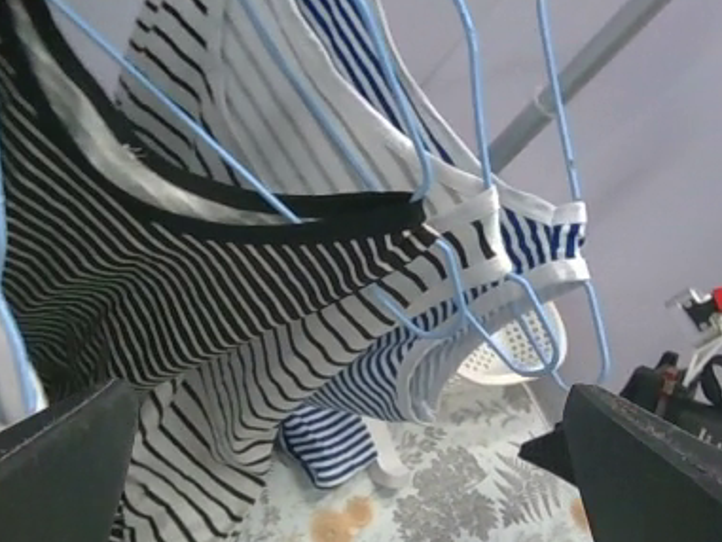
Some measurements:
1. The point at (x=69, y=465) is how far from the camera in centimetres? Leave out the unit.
11.7
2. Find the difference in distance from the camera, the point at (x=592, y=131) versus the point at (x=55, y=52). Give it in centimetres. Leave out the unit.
52.5
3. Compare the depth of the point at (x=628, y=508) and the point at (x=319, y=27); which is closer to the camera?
point at (x=628, y=508)
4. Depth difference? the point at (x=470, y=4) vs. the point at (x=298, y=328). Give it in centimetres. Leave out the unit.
49.3
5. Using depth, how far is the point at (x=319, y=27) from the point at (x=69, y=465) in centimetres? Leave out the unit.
38.6
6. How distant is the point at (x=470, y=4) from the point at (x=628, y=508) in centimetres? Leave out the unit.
92.8
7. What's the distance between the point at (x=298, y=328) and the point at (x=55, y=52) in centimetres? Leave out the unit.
20.6
